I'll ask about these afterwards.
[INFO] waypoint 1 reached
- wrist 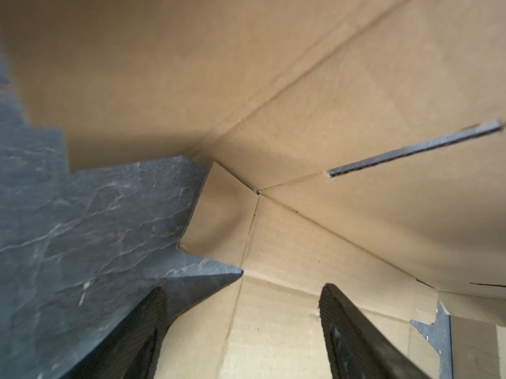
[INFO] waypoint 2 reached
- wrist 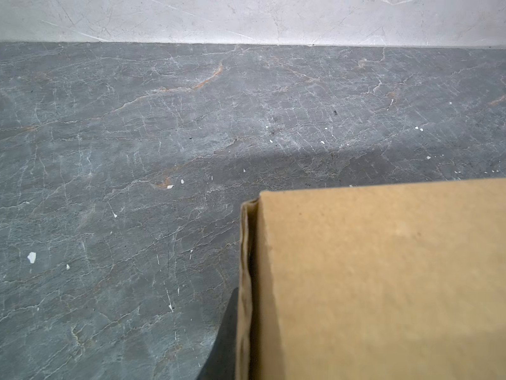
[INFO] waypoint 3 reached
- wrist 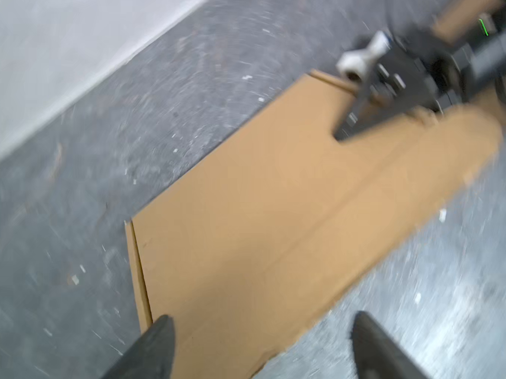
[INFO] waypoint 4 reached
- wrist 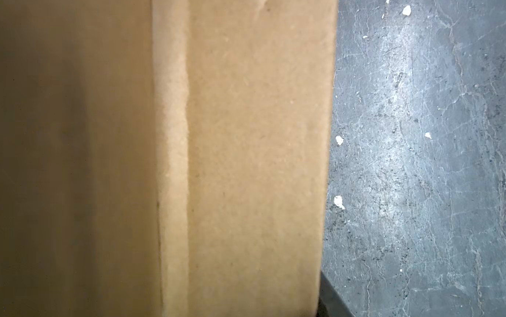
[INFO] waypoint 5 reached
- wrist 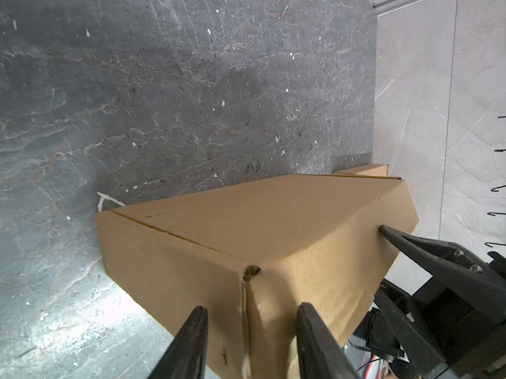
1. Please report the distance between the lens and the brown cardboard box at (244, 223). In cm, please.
14 centimeters
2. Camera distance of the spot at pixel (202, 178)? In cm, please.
26 centimeters
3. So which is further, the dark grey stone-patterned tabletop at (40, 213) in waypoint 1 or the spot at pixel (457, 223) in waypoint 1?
the spot at pixel (457, 223) in waypoint 1
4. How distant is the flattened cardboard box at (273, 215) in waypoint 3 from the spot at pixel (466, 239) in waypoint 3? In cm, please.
24 centimeters
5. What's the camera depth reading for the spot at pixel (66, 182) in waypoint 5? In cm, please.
17 centimeters
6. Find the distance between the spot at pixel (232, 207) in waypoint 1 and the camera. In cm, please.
13 centimeters
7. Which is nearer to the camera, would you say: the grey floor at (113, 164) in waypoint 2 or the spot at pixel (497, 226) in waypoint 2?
the spot at pixel (497, 226) in waypoint 2
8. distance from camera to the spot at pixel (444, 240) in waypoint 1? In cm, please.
15 centimeters
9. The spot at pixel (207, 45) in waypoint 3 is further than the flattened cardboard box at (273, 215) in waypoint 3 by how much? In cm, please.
25 centimeters
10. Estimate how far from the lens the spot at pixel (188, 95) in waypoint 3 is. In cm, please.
42 centimeters
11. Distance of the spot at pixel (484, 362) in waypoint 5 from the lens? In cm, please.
15 centimeters
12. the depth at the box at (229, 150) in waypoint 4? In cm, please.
6 centimeters
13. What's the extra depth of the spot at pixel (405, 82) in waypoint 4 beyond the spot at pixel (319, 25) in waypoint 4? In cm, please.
15 centimeters
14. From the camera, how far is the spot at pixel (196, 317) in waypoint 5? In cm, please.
9 centimeters
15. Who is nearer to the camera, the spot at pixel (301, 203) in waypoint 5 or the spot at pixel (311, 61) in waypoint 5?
the spot at pixel (301, 203) in waypoint 5
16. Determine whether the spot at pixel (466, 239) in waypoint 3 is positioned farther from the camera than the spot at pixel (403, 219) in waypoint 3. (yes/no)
yes
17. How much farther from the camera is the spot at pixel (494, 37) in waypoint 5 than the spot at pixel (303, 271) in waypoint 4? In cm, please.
50 centimeters
